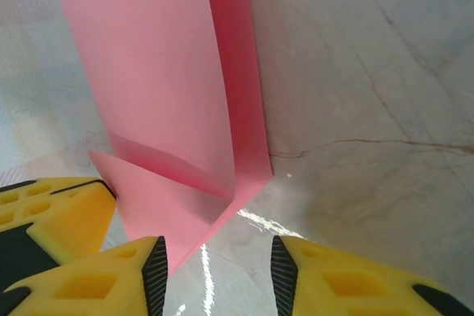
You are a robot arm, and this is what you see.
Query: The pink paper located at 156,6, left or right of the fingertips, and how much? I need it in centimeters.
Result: left 1.9 centimetres
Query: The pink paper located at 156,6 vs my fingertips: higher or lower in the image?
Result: higher
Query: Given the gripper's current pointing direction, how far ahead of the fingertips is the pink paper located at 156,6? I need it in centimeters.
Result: 3.4 centimetres
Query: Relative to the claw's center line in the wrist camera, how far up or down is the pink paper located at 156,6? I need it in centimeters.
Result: up 6.4 centimetres
